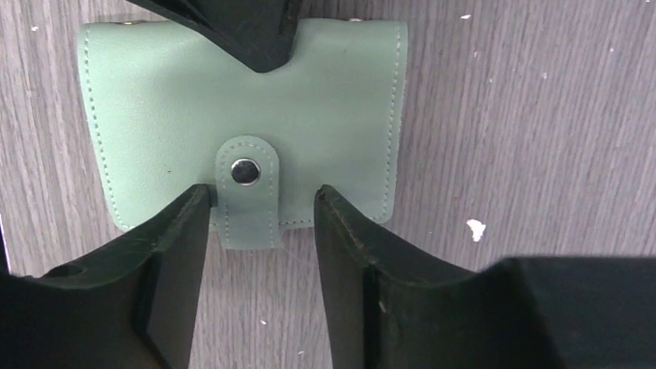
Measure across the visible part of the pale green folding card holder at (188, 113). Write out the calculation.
True span ≈ 10.3 cm
Edge pixels: (92, 137), (399, 132)
Span in the image = √((399 - 92)² + (137 - 132)²) = 307 px
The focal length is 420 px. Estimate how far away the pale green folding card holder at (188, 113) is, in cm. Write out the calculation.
Depth = focal length × true span / span in the image = 420 × 10.3 / 307 = 14.1 cm
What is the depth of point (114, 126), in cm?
13.9
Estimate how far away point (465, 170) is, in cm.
15.8
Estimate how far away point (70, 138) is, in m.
0.15
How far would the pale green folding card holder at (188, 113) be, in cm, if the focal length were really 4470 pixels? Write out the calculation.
Depth = focal length × true span / span in the image = 4470 × 10.3 / 307 = 150.0 cm
